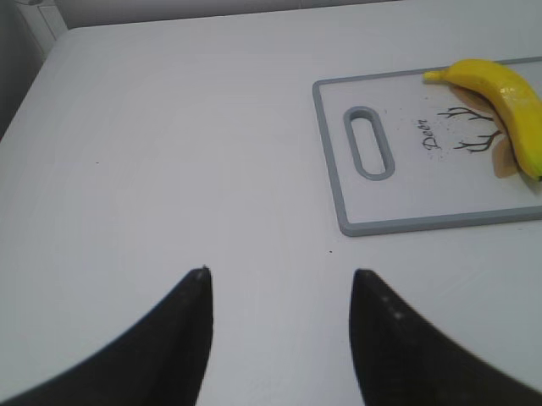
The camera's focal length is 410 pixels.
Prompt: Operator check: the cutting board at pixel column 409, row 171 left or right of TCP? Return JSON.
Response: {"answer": "right"}

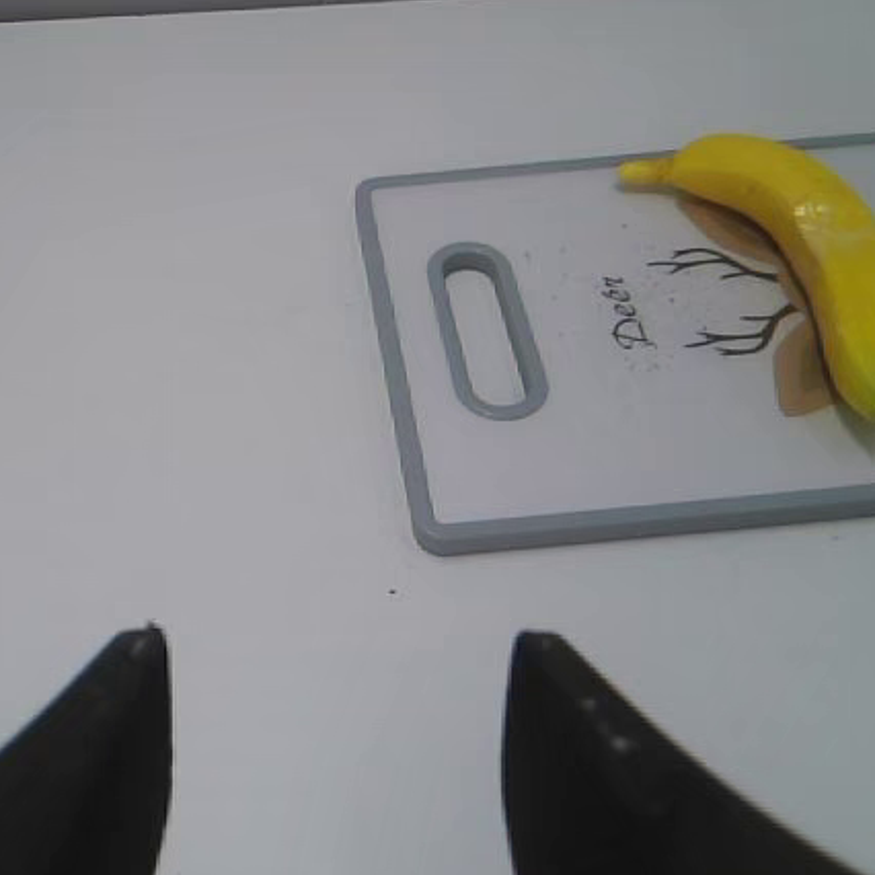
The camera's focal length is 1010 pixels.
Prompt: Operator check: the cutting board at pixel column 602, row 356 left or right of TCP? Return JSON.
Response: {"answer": "right"}

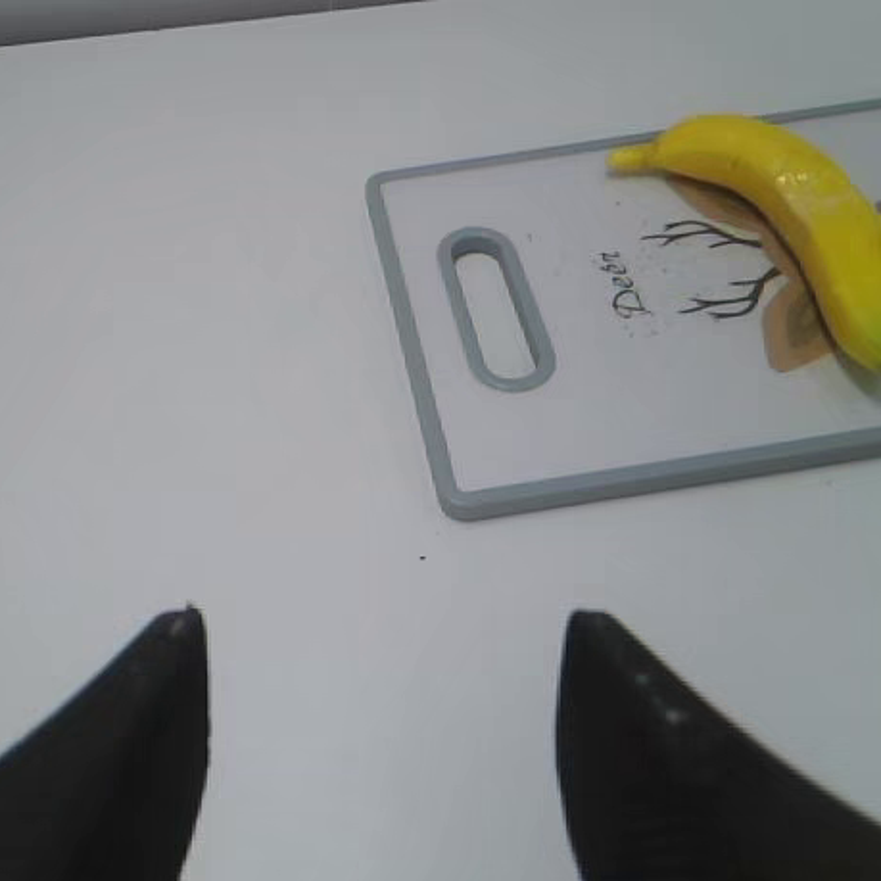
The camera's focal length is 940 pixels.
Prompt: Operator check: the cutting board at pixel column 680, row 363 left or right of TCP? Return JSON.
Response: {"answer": "right"}

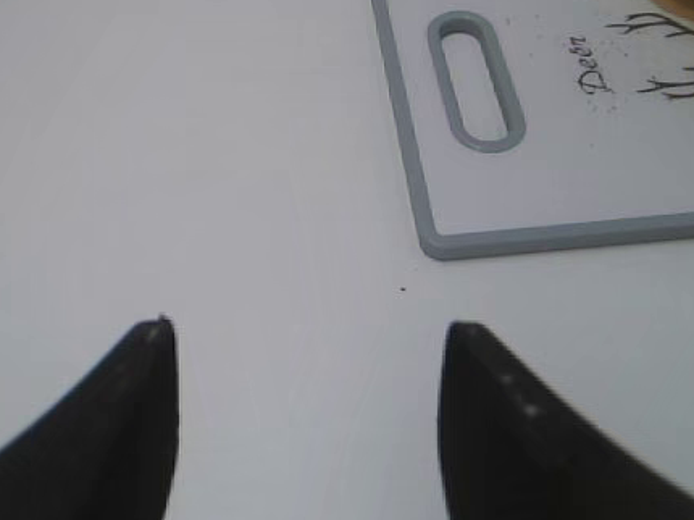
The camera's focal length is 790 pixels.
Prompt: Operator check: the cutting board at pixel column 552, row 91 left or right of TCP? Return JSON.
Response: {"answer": "right"}

